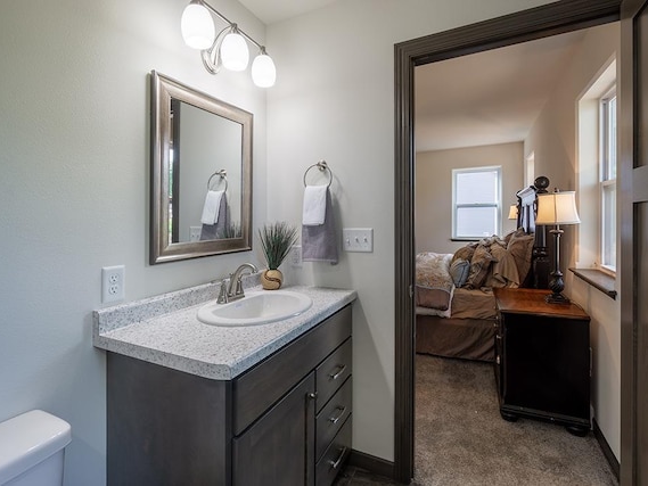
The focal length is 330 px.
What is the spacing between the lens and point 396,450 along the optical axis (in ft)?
5.10

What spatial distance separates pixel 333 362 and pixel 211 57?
1.48 m

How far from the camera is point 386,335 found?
159cm

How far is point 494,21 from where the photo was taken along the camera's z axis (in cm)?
132

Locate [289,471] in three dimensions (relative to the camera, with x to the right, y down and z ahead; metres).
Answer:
(-0.11, 0.78, 1.12)

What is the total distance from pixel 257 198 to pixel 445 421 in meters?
1.79

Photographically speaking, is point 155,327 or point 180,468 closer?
point 180,468

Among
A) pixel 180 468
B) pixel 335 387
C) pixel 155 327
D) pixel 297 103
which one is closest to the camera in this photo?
pixel 180 468

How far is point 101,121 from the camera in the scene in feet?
3.71

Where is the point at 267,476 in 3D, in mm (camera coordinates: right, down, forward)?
(-172, 714, 1005)

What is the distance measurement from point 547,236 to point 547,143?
1.12m

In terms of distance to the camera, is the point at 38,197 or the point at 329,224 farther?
the point at 329,224

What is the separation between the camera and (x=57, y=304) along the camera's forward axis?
1.02 meters

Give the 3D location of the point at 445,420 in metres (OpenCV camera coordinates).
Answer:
(0.77, 1.12, 2.03)

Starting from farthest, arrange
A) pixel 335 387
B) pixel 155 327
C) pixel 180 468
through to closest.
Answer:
pixel 335 387 → pixel 155 327 → pixel 180 468

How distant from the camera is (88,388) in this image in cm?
109

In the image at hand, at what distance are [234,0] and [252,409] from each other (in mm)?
1849

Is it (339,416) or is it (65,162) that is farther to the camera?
(339,416)

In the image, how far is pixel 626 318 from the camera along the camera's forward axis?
0.99 m

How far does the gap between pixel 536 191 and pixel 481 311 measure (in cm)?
112

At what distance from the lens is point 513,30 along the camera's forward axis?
4.25ft

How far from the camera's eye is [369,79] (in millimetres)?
1592

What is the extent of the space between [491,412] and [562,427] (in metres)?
0.39
